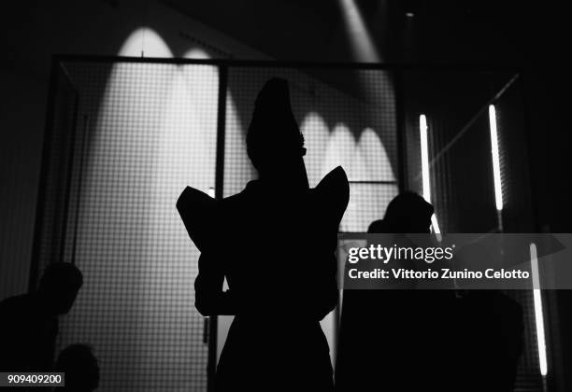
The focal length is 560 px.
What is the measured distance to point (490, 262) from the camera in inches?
122

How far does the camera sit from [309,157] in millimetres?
6031

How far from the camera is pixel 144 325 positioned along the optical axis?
15.4 ft

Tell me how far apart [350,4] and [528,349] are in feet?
13.0

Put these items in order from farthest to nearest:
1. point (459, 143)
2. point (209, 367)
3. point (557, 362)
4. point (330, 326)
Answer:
point (330, 326) > point (459, 143) > point (557, 362) > point (209, 367)

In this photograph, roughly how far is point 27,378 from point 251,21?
4656mm

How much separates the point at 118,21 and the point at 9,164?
172 cm

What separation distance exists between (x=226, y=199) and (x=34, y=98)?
12.2ft

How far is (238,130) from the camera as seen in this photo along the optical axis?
17.9ft

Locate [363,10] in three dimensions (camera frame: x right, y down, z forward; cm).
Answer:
(83, -199, 605)

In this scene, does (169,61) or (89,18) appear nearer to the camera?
(169,61)

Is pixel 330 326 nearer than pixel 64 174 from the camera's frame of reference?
No

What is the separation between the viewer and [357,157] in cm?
668

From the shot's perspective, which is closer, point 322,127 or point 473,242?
point 473,242

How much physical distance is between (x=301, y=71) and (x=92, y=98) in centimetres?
273

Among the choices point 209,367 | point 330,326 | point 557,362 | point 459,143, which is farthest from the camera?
point 330,326

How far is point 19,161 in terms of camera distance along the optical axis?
397 cm

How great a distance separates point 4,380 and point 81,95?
285 cm

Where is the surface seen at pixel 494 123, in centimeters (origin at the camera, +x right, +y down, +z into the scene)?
(133, -46, 358)

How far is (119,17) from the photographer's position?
493 centimetres

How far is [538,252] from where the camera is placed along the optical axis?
3.29 metres

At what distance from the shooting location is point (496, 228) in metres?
3.93

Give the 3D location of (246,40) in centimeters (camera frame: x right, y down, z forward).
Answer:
(-43, -170, 616)
